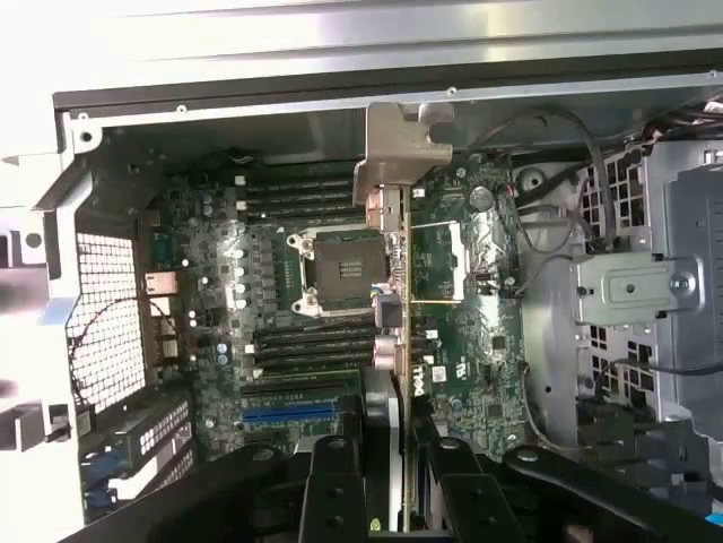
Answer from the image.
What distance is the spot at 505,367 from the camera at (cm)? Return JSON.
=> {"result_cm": 38.2}
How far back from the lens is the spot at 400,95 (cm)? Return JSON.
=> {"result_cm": 22.7}
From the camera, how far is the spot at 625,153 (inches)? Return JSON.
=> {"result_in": 12.9}
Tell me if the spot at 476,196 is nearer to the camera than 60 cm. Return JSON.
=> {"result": true}
